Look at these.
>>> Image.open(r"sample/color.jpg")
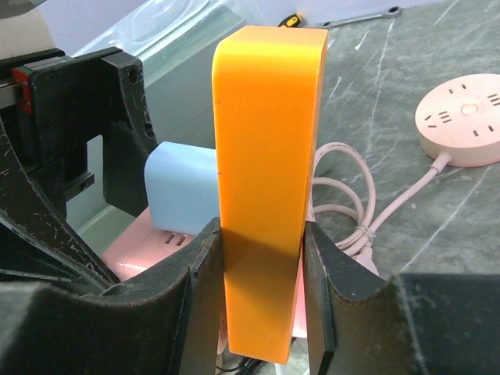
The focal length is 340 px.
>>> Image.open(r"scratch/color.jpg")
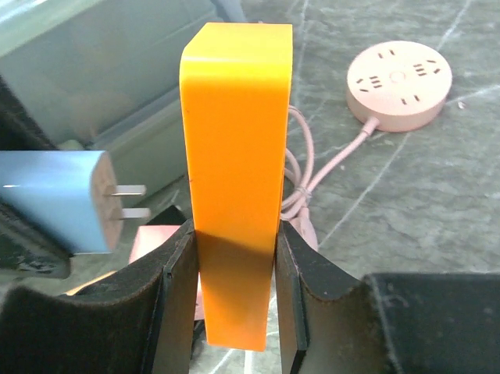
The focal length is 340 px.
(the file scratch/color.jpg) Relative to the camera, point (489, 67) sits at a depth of 357 mm.
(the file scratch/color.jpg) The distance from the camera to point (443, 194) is 309 mm.
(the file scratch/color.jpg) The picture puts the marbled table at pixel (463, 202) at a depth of 301 mm.
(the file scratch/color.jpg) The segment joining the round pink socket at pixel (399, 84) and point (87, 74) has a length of 285 mm.
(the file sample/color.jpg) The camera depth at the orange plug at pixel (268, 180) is 111 mm.
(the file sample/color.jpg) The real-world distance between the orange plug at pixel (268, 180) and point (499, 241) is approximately 244 mm.
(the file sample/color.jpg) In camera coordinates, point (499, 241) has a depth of 253 mm.
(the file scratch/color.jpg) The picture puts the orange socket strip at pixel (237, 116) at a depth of 99 mm.
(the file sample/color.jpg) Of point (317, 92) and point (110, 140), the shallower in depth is point (317, 92).
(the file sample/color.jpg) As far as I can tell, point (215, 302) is 127 mm from the camera.
